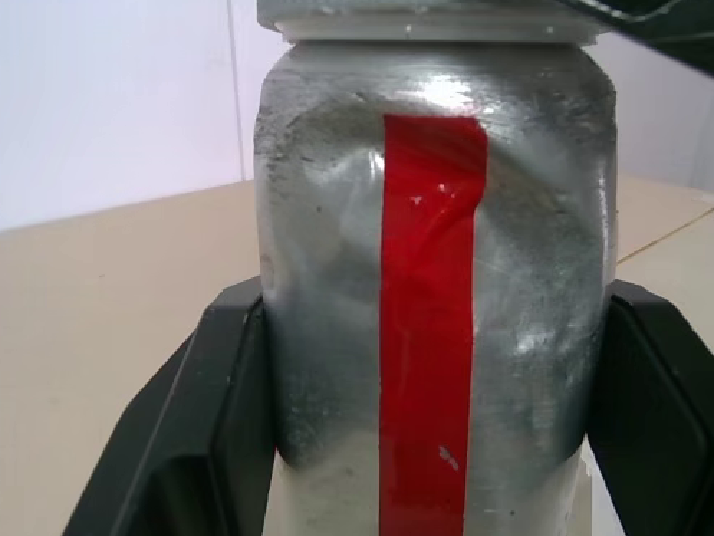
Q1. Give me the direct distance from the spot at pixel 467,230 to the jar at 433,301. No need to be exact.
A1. about 1 cm

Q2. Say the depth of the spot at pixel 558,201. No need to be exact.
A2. about 7 cm

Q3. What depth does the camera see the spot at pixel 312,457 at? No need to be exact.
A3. about 8 cm

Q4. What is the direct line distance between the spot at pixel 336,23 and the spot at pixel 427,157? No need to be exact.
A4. about 2 cm

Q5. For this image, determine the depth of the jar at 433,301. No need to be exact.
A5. about 7 cm

